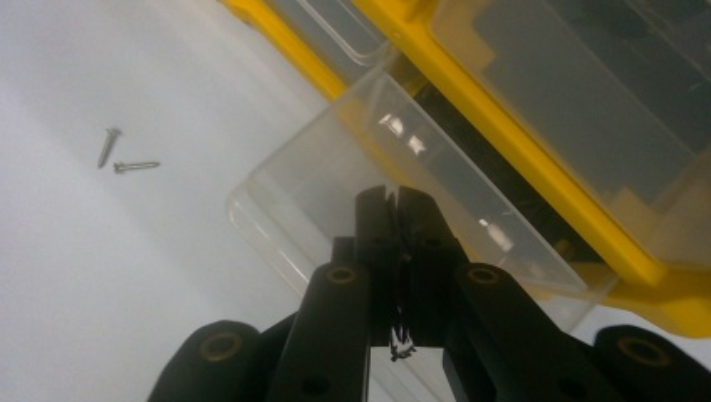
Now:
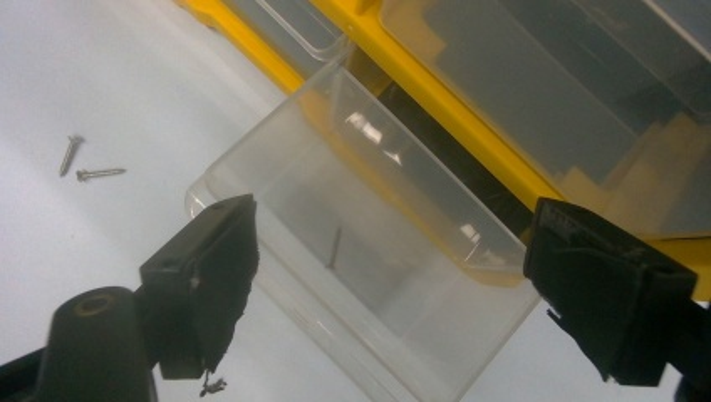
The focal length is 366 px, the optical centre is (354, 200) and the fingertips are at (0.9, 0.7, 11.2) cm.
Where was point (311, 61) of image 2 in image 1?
[350, 63]
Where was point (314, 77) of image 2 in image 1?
[357, 84]
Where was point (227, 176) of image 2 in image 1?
[265, 180]
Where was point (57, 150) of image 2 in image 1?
[95, 141]
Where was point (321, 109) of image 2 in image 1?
[358, 113]
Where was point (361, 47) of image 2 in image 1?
[405, 54]
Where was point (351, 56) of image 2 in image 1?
[394, 61]
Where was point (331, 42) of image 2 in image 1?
[374, 47]
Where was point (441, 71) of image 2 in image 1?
[489, 82]
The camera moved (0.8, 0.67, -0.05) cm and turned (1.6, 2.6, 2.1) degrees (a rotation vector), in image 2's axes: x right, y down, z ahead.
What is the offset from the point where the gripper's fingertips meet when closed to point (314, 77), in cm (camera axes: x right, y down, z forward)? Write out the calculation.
Same point in image 1: (357, 84)
Lens distortion: small
With the camera's turn undone = (357, 84) rotated by (-1.6, -2.6, -2.1) degrees = (336, 95)
Parallax in x = 336 − 314 = 22 px
Pixels from centre = 336 − 354 = -18 px
Depth = (focal length × move right − pixels from centre × move ahead) / parallax = (366 × 0.8 − (-18) × (-0.05)) / 22 = (292.8 − 0.9) / 22 = 291.9 / 22 = 13.3 cm
Right of the camera = (x − centre x) × depth / focal length = (314 − 354) × 13.3 / 366 = -1.5 cm
Down from the camera = (y − centre y) × depth / focal length = (77 − 200) × 13.3 / 366 = -4.5 cm
Offset = (right, down, depth) − fingertips = (-1.5, -4.5, 13.3) − (0.9, 0.7, 11.2) = (-2.4, -5.2, 2.1) cm
Is that point where the fingertips would close? no
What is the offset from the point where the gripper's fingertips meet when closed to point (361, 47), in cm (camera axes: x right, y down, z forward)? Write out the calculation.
Same point in image 1: (405, 54)
Lens distortion: small
With the camera's turn undone = (405, 54) rotated by (-1.6, -2.6, -2.1) degrees = (383, 65)
Parallax in x = 383 − 361 = 22 px
Pixels from centre = 383 − 354 = 29 px
Depth = (focal length × move right − pixels from centre × move ahead) / parallax = (366 × 0.8 − 29 × (-0.05)) / 22 = (292.8 − (-1.45)) / 22 = 294.25 / 22 = 13.4 cm
Right of the camera = (x − centre x) × depth / focal length = (361 − 354) × 13.4 / 366 = 0.3 cm
Down from the camera = (y − centre y) × depth / focal length = (47 − 200) × 13.4 / 366 = -5.6 cm
Offset = (right, down, depth) − fingertips = (0.3, -5.6, 13.4) − (0.9, 0.7, 11.2) = (-0.6, -6.3, 2.2) cm
Is that point where the fingertips would close? no
